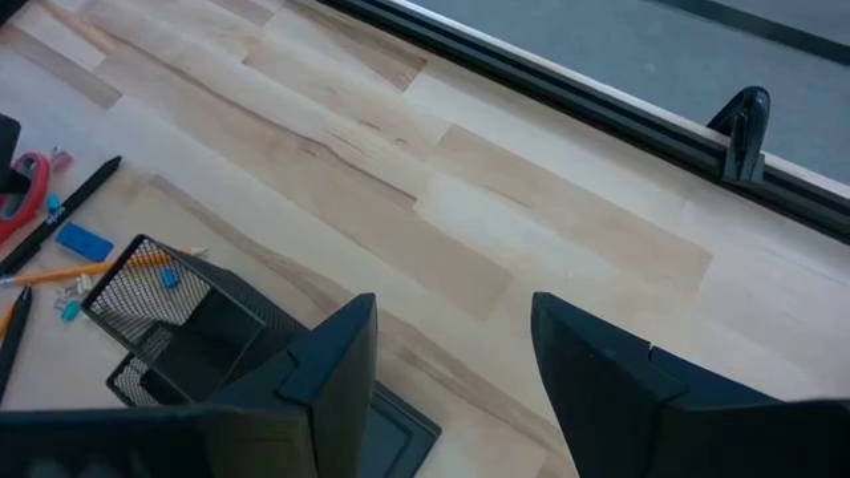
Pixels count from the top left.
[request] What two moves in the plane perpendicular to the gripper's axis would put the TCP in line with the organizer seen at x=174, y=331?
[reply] left 19.9cm, down 12.5cm
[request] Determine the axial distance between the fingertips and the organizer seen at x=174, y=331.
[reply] 18.4cm
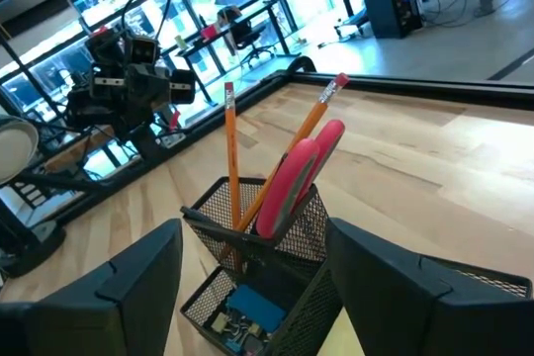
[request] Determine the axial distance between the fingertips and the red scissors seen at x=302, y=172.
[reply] 7.5cm
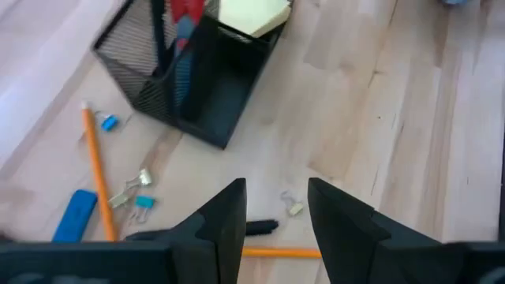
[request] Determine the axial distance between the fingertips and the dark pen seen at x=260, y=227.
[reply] 10.7cm
